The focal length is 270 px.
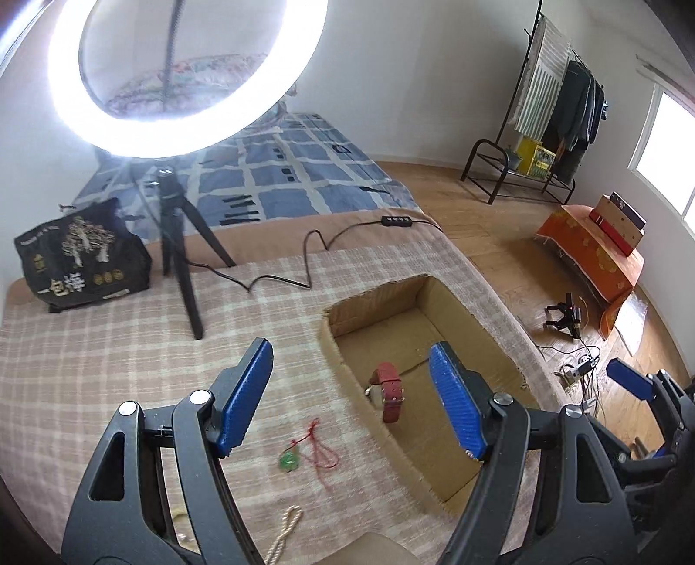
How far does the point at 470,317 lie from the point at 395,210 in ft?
1.111

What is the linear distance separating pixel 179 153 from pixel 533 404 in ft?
1.491

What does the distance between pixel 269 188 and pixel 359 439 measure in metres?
0.548

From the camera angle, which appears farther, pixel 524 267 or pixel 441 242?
pixel 524 267

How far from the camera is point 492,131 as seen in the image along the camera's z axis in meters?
1.697

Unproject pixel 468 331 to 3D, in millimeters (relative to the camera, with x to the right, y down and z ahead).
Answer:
(153, 62, 311)

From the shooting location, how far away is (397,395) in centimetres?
22.9

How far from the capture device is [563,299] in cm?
100.7

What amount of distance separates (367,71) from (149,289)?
1501mm

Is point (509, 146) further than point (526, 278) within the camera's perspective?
Yes

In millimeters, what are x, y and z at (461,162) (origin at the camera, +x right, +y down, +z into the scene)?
(913, -957, 1861)

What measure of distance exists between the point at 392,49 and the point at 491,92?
2.965ft

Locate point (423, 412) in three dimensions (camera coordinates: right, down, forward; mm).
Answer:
(86, 148, 272)

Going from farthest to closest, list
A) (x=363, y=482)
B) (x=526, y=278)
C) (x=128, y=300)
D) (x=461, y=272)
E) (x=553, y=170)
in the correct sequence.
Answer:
(x=553, y=170) → (x=526, y=278) → (x=461, y=272) → (x=128, y=300) → (x=363, y=482)

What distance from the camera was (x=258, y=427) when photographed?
23.5 centimetres

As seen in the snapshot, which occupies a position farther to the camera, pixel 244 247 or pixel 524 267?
pixel 524 267

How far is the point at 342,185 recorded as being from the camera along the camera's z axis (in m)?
0.644

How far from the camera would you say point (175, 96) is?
0.499ft

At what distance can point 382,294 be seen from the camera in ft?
1.058

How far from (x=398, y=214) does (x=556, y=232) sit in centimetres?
126.3

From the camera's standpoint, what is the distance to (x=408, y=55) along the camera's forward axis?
111.3 cm

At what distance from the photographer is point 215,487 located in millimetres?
41

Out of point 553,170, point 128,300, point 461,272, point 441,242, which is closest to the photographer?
point 128,300
